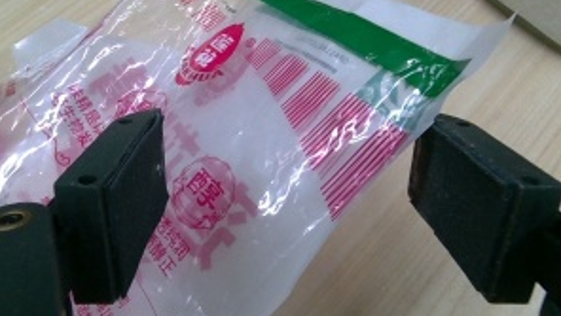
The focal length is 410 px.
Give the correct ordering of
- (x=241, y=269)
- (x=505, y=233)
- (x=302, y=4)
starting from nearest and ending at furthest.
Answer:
(x=505, y=233) < (x=241, y=269) < (x=302, y=4)

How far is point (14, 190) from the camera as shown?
11.6cm

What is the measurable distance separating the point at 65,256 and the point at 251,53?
0.283 feet

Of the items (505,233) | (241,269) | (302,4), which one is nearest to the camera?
(505,233)

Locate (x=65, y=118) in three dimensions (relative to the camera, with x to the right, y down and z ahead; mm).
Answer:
(-69, -13, 129)

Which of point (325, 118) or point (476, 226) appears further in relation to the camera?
point (325, 118)

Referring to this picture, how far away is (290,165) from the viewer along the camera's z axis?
109 millimetres

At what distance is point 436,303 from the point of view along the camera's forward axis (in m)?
0.12

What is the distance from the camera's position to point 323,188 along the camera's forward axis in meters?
0.10

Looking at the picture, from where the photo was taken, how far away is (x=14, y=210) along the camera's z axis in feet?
0.23

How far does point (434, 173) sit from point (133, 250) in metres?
0.07

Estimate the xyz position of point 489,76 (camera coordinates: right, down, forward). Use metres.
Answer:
(0.084, -0.033, 0.167)

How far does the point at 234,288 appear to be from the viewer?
0.10m

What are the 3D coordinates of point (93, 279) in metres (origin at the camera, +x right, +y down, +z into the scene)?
(-0.032, 0.021, 0.071)

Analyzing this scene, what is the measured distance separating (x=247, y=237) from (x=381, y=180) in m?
0.06

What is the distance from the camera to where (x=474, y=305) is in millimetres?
123

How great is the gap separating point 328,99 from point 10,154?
0.10 meters

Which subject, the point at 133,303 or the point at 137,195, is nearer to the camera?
the point at 137,195

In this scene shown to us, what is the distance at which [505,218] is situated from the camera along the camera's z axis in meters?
0.07

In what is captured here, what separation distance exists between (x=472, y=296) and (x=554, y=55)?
10.9 cm

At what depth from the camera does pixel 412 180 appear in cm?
10.2

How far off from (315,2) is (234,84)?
4.0 cm
